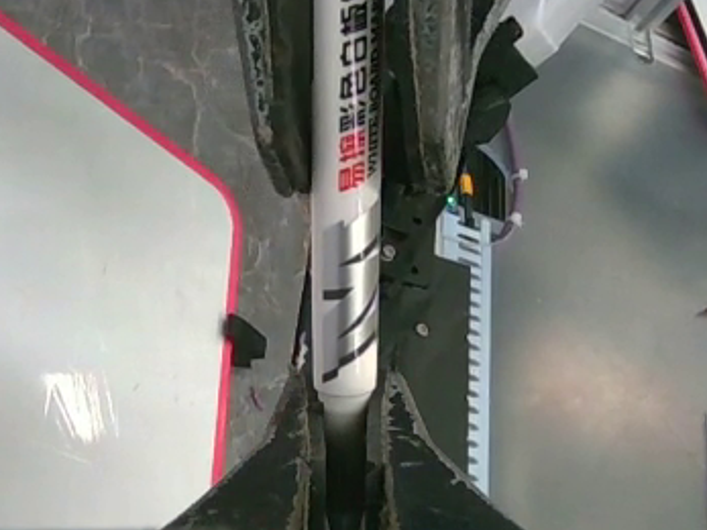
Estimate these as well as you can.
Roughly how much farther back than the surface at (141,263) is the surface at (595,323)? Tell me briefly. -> Estimated 19.6 centimetres.
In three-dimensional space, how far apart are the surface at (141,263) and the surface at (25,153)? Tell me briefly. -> It comes to 7.3 centimetres.
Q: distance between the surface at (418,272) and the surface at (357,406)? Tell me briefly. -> My estimate is 40.8 centimetres.
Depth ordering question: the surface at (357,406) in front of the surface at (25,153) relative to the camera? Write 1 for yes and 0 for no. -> 1
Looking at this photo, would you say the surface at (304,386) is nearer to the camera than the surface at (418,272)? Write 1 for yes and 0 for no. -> 1
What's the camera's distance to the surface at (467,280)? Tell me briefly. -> About 54.4 centimetres.
